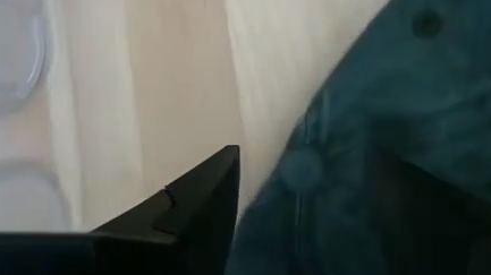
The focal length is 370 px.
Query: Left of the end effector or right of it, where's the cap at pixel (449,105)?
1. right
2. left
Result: 1
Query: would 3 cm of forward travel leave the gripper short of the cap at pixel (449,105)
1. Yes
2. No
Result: 2
